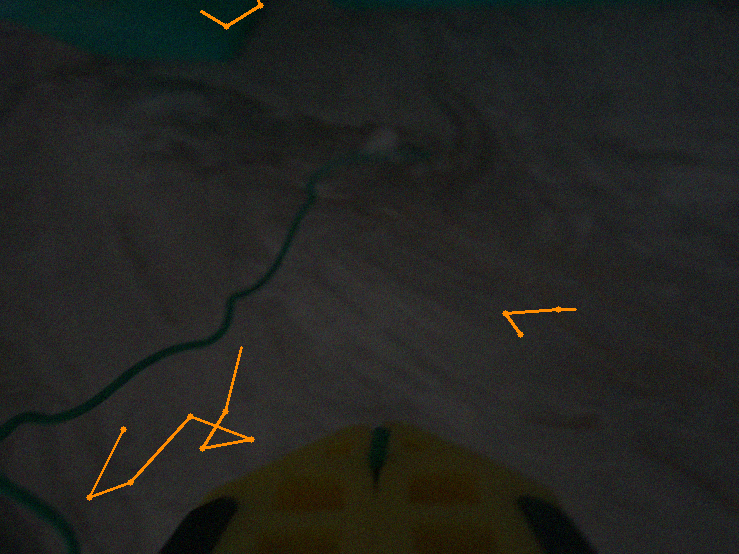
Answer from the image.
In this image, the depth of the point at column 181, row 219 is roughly 29.4 cm.
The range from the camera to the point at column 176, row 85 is 33.7 cm.
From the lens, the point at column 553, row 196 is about 17.7 cm away.
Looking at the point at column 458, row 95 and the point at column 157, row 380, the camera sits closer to the point at column 458, row 95.
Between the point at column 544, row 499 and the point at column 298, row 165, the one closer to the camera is the point at column 544, row 499.
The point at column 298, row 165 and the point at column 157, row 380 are 15.3 cm apart.
